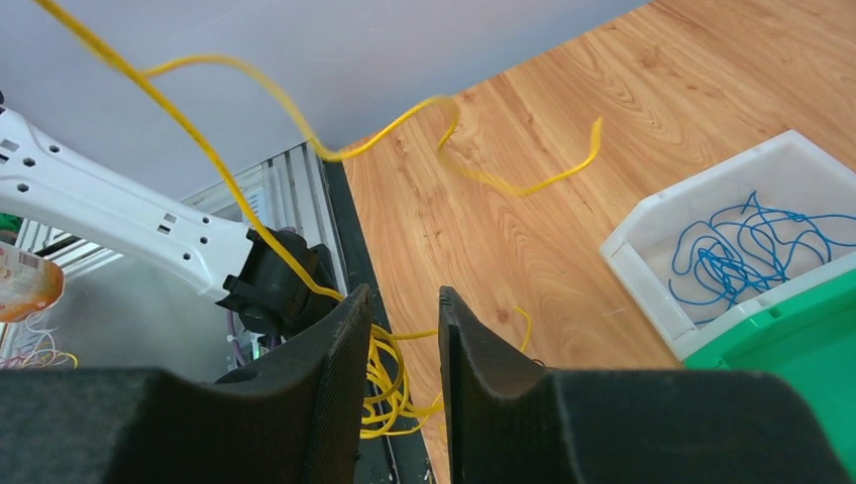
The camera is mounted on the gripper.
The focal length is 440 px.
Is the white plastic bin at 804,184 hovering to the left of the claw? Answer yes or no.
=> No
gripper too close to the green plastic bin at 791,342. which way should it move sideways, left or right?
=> Left
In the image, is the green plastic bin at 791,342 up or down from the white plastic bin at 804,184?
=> Down
